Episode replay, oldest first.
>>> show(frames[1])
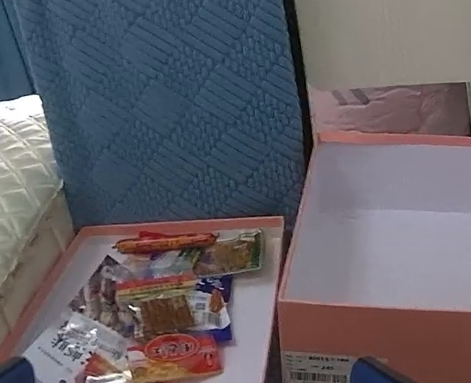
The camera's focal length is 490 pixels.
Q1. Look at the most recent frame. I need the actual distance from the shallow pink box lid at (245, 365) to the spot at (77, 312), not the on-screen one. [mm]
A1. 221 mm

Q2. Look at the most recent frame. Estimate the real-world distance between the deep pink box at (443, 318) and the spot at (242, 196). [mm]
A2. 360 mm

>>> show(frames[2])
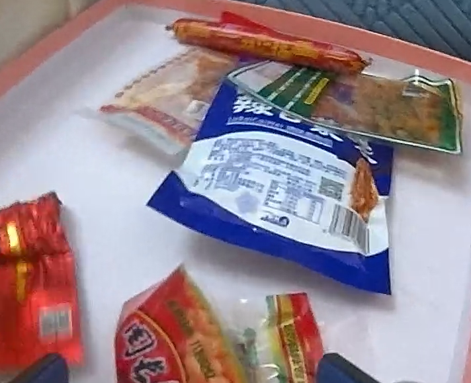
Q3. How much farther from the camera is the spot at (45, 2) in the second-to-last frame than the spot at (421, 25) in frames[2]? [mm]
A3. 271 mm

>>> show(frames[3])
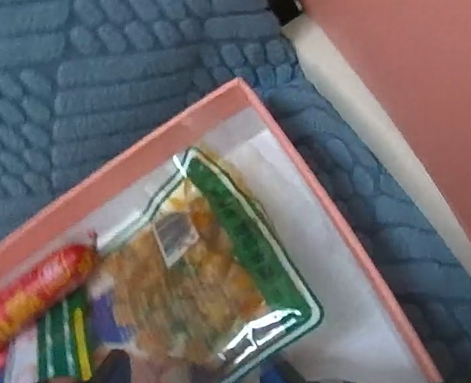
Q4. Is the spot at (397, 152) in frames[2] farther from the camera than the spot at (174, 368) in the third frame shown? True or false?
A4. true

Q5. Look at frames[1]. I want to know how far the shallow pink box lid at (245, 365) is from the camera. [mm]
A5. 492 mm

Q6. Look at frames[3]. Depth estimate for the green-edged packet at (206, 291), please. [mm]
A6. 175 mm

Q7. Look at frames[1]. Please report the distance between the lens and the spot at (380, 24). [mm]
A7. 593 mm

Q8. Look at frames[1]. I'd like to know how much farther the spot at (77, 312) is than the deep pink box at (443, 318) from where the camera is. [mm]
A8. 219 mm

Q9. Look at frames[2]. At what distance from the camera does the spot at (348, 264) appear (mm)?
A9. 219 mm

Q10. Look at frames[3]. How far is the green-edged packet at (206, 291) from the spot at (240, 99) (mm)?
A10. 81 mm

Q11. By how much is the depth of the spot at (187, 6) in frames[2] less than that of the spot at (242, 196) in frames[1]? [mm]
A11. 286 mm

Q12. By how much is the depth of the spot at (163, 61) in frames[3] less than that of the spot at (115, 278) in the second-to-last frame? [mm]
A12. 46 mm

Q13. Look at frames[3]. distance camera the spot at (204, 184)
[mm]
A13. 199 mm

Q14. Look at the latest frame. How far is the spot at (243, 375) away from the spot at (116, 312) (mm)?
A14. 67 mm

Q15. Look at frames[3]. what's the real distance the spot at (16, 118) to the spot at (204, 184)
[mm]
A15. 78 mm

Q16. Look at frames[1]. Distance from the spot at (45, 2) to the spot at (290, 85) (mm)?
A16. 337 mm

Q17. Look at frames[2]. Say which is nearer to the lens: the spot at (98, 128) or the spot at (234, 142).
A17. the spot at (234, 142)

